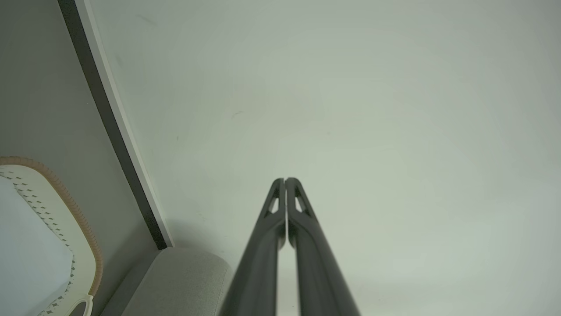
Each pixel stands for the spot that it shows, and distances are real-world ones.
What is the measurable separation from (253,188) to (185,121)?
10.74 inches

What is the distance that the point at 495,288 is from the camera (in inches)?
34.36

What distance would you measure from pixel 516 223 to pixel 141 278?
120.5cm

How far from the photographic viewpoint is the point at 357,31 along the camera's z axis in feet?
1.47

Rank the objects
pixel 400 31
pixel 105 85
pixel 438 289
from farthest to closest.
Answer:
pixel 438 289, pixel 105 85, pixel 400 31

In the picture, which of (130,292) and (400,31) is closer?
(400,31)

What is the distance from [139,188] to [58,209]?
1.149ft

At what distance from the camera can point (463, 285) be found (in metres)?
0.87

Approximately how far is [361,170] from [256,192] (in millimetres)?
324

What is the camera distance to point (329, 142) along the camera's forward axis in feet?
1.91

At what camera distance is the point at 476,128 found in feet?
1.77

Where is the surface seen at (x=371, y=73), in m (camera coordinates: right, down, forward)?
(0.211, -0.217, 0.490)

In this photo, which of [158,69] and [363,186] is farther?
[363,186]

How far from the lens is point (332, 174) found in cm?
63.6

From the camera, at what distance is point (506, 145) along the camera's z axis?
1.819 ft

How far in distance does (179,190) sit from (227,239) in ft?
0.85

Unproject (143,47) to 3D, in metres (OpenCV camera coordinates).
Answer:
(-0.311, -0.272, 0.472)

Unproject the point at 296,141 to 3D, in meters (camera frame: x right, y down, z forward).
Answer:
(0.045, -0.070, 0.584)

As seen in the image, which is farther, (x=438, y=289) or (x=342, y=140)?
(x=438, y=289)

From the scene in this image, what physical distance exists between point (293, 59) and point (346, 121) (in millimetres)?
201

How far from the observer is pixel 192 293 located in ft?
1.84

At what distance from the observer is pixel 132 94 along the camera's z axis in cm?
52.9

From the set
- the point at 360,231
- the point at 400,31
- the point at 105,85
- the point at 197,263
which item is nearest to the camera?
the point at 400,31
